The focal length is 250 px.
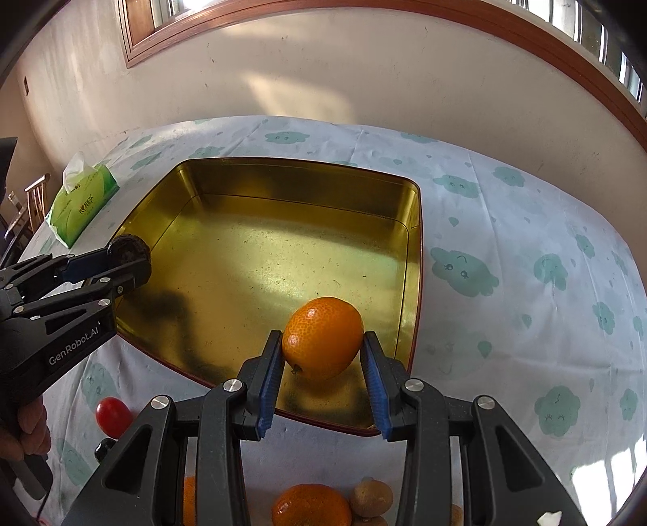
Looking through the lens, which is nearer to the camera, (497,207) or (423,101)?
(497,207)

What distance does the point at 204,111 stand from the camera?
1.675 feet

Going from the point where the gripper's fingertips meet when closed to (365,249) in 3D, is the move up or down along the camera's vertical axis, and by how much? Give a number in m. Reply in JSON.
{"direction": "up", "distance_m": 0.057}

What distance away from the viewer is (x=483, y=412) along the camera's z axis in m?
0.06

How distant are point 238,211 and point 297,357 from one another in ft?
0.59

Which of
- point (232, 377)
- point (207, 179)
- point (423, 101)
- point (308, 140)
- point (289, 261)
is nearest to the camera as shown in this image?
point (232, 377)

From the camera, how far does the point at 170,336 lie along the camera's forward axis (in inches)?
6.34

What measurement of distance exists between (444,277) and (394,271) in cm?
4.2

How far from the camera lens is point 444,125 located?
14.81 inches

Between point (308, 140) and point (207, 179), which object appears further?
point (308, 140)

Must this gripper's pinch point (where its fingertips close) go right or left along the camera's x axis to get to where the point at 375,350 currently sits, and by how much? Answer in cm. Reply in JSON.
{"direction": "right", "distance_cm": 2.1}

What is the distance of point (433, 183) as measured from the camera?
10.01 inches

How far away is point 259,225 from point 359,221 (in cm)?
9.0

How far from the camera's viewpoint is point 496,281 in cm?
17.8

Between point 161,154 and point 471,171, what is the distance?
501mm

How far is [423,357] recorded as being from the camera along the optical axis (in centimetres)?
14.9

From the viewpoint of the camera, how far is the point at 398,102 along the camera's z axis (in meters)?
0.38

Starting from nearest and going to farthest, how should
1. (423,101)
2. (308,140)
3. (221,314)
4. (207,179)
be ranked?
(221,314) → (207,179) → (308,140) → (423,101)

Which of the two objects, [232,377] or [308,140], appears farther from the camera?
[308,140]

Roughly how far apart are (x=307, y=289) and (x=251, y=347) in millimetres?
58

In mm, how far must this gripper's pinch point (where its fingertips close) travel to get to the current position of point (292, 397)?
43

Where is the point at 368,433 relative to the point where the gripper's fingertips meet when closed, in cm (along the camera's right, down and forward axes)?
(1.9, 3.1, -4.0)

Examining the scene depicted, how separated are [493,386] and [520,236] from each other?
175 millimetres

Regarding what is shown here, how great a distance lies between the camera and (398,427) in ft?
0.20

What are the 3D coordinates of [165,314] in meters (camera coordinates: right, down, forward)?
(-0.125, 0.032, 0.170)

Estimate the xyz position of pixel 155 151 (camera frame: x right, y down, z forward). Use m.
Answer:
(-0.314, -0.234, 0.353)

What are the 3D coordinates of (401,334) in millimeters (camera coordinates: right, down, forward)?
(53, 40, 156)
